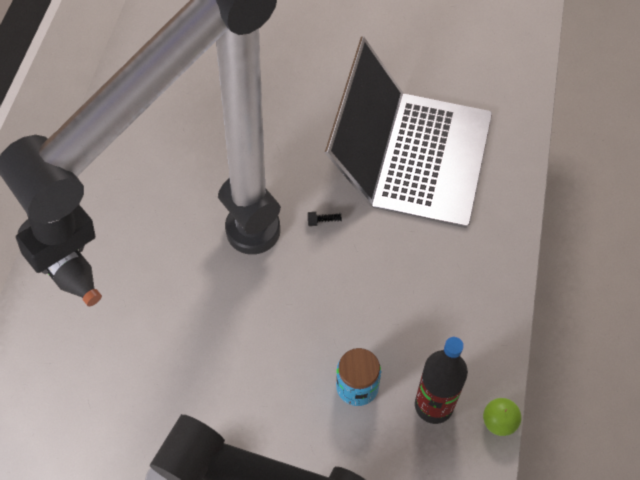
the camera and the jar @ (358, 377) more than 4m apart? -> Nope.
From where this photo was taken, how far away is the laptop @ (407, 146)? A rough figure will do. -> Roughly 2.0m.
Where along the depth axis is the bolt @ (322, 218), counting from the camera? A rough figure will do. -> Roughly 1.9m.
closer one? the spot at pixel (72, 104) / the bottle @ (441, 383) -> The bottle @ (441, 383).
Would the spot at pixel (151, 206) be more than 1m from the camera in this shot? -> Yep.
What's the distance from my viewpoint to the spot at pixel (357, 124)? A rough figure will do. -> Roughly 1.9m.
